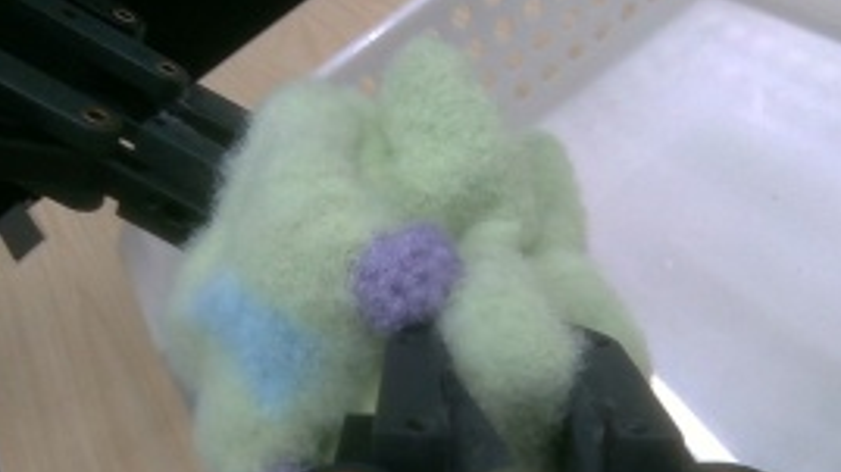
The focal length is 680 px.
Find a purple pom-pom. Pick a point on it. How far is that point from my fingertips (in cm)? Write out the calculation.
Where the fingertips would meet: pixel (486, 370), depth ≈ 11.2 cm
Purple pom-pom: pixel (407, 267), depth ≈ 8.7 cm
Ahead = object depth − fingertip depth = 8.7 − 11.2 = -2.5 cm
Right of the fingertips ≈ -1.2 cm
Down from the fingertips ≈ -1.5 cm
Distance = √(ahead² + right² + down²) = √((-2.5)² + (-1.2)² + (-1.5)²) = 3.2 cm
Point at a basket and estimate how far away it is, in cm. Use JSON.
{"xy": [817, 114], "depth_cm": 26.5}
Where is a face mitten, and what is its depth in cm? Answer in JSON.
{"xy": [398, 220], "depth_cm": 9.4}
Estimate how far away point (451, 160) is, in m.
0.10
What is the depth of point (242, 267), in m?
0.09
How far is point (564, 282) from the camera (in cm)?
10.2
